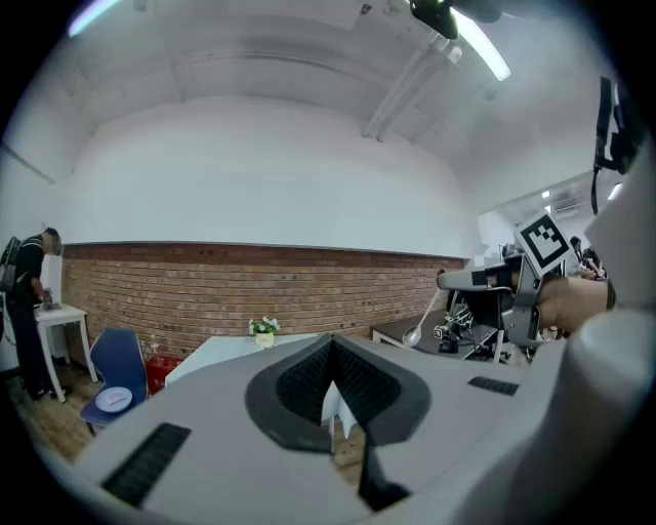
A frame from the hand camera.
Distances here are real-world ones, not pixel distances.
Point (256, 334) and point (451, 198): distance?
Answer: 2.87 m
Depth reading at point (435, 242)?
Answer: 1.56 m
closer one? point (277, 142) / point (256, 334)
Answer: Point (256, 334)
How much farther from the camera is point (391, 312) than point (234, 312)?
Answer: 0.41 m
